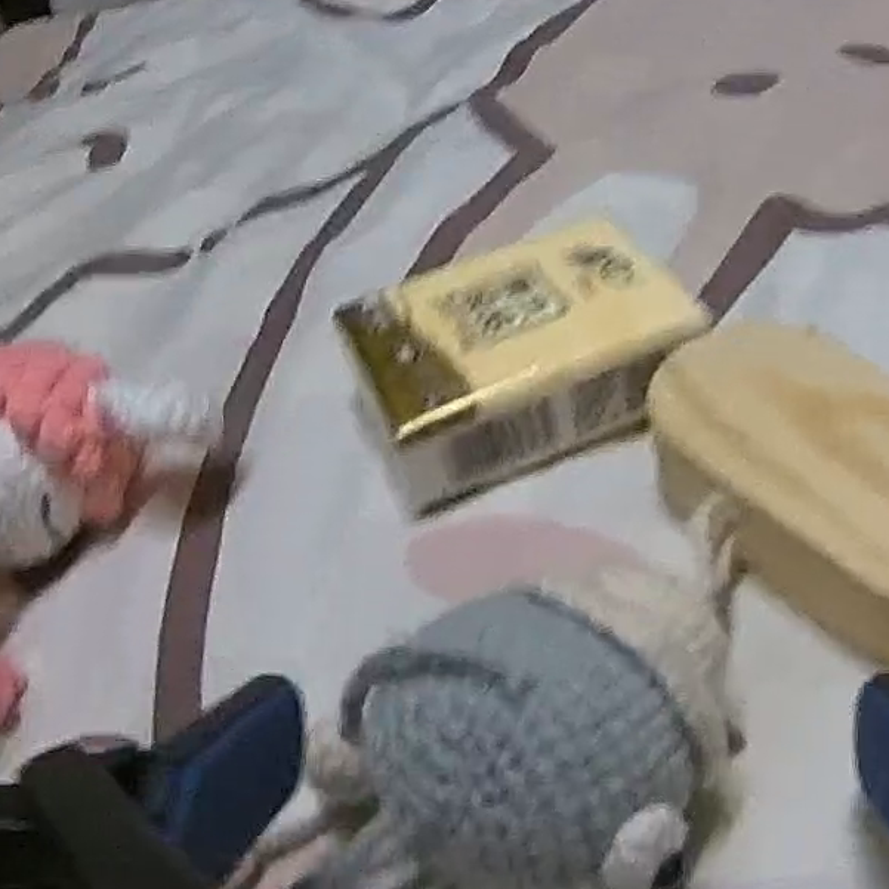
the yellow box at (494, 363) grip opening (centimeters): 7
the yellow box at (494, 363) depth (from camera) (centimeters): 23
